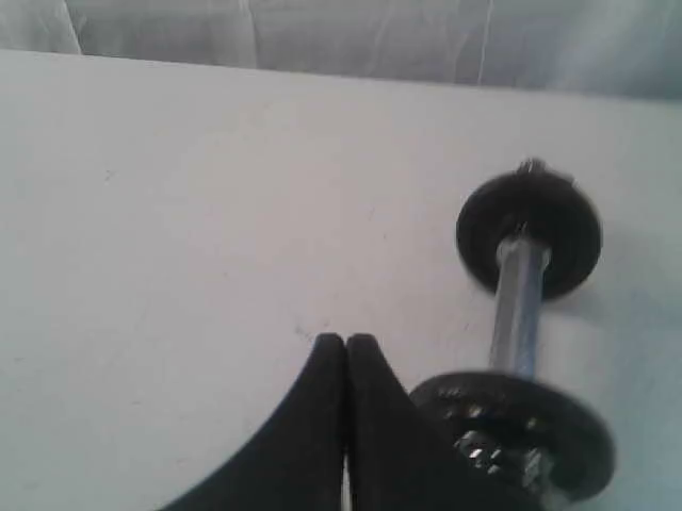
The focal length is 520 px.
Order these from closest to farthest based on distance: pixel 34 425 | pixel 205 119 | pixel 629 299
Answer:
1. pixel 34 425
2. pixel 629 299
3. pixel 205 119

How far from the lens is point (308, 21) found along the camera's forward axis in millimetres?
681

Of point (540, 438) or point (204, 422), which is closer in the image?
point (540, 438)

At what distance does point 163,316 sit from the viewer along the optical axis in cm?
32.6

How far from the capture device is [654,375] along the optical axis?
0.328 metres

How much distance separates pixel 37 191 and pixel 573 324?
419 millimetres

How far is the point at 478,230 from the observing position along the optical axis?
13.22 inches

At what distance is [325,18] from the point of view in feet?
2.225

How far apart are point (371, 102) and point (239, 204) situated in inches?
11.38

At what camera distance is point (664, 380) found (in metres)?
0.325

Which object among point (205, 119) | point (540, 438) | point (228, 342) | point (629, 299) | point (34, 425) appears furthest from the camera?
point (205, 119)

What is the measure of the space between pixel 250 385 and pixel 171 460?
2.15 inches

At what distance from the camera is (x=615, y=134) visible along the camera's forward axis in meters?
0.641

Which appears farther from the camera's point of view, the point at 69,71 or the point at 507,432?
the point at 69,71

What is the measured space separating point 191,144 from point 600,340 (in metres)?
0.398

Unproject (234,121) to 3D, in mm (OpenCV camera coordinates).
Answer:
(-114, -121, 577)

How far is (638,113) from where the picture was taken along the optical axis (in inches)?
28.17

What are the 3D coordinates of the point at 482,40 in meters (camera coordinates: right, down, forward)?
(0.186, -0.248, 0.687)

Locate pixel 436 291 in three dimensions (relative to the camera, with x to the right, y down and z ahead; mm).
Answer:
(69, 42, 370)

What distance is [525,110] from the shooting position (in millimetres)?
683

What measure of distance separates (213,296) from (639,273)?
0.325 metres

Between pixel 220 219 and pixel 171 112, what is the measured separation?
0.744 feet

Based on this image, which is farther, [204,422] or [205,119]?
[205,119]
